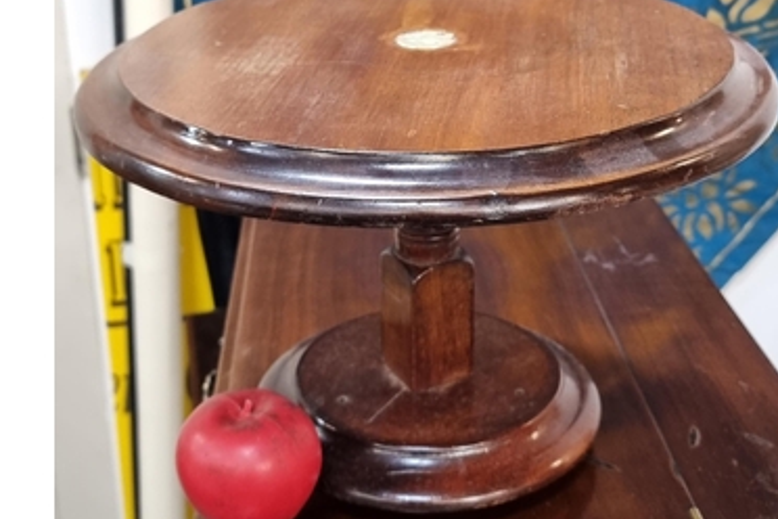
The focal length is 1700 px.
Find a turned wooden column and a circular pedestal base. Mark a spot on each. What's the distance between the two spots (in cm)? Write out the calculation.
Turned wooden column: pixel (427, 306), depth ≈ 93.4 cm
Circular pedestal base: pixel (442, 423), depth ≈ 93.1 cm
Difference in the image plane ≈ 6.4 cm
Depth difference = 93.4 − 93.1 = 0.3 cm
Straight-line distance = √(difference in the image plane² + depth difference²) = √(6.4² + 0.3²) = 6.4 cm
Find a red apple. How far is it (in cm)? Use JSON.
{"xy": [249, 463], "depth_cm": 85.8}
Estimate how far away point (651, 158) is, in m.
0.80
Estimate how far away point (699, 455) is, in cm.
97.8
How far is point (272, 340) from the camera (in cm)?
108.0
